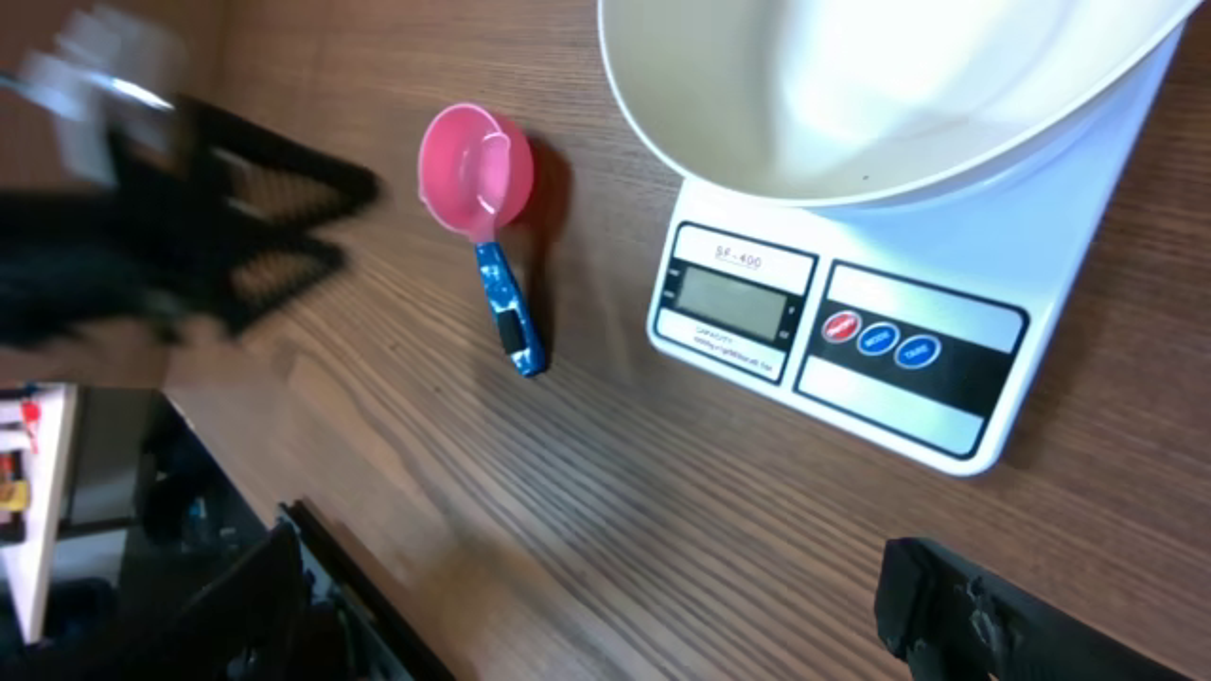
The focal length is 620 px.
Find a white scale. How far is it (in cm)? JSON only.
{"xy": [873, 313], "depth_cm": 22.7}
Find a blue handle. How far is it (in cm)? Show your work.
Position in the image: (511, 313)
Edges: (484, 244), (533, 373)
Apparent size = √((533 - 484)² + (373 - 244)²) = 138 px
Actual size ≈ 8.2 cm
Depth = focal length × actual size / apparent size = 620 × 8.2 / 138 = 36.8 cm
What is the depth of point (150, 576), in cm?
216.2
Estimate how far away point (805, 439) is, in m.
0.26
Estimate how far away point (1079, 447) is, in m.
0.20
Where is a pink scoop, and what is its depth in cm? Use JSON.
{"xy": [477, 161], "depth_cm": 38.2}
